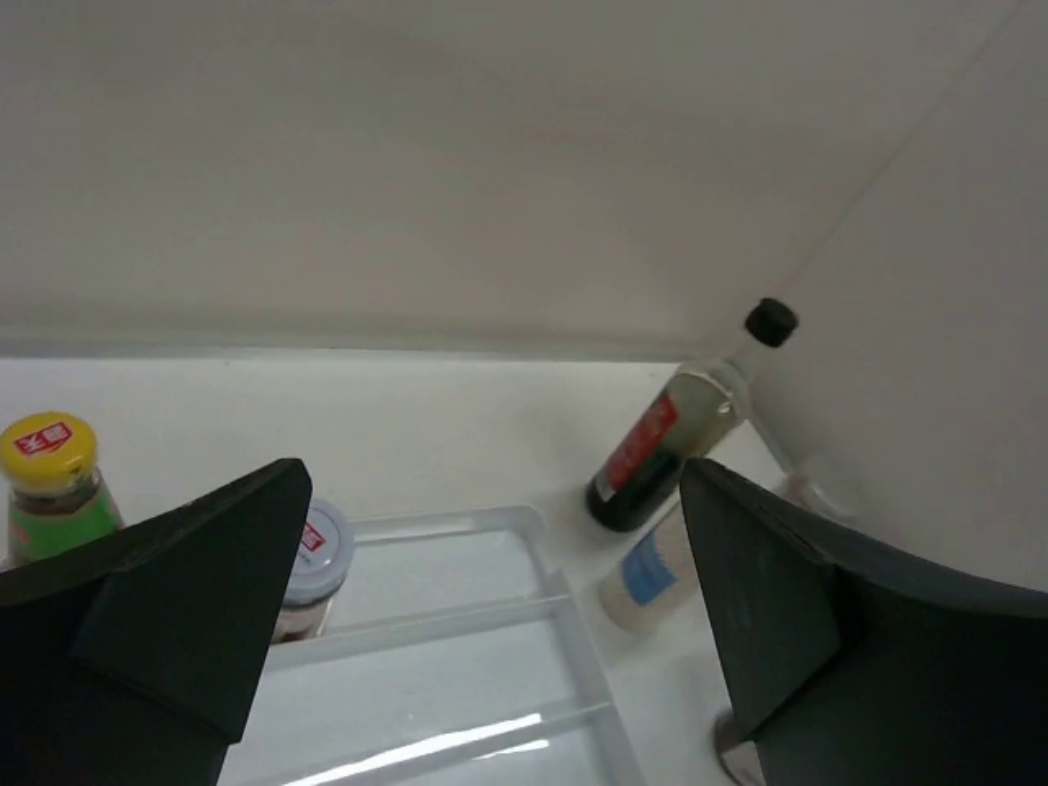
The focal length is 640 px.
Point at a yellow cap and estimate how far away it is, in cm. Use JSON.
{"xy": [49, 449], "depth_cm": 25.1}
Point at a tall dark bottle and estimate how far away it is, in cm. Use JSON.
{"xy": [704, 400], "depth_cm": 47.5}
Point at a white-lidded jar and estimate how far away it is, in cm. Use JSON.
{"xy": [325, 547], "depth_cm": 36.6}
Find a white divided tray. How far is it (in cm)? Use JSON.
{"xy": [452, 670], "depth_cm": 44.5}
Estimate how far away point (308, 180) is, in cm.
48.6
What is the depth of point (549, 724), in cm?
44.2
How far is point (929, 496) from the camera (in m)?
0.66
